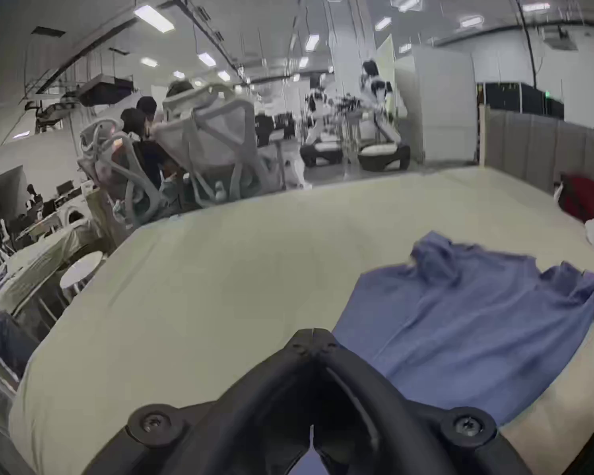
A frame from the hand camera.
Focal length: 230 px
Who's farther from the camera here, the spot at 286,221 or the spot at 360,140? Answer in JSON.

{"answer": "spot at 360,140"}

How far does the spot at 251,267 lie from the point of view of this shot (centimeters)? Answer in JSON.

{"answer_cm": 53.9}

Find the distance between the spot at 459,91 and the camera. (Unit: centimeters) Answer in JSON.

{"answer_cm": 216.4}

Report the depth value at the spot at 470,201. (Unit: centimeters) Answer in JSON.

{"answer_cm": 64.1}

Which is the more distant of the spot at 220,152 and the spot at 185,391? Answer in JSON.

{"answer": "spot at 220,152"}

